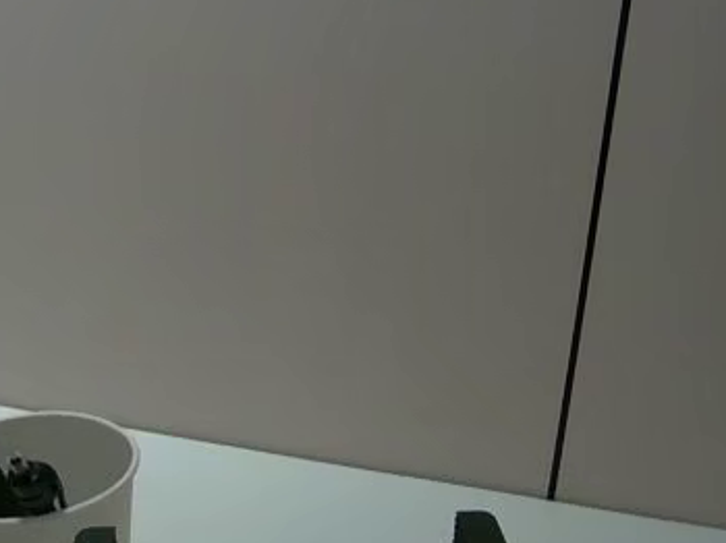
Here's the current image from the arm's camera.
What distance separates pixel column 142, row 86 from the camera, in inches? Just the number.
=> 19.4
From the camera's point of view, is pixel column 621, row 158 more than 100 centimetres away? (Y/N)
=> N
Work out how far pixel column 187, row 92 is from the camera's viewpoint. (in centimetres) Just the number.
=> 48.9
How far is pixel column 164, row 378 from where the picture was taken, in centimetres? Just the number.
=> 55.6
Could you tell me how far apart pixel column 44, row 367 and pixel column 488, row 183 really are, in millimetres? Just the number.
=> 339
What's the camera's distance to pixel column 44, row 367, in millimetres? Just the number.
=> 572
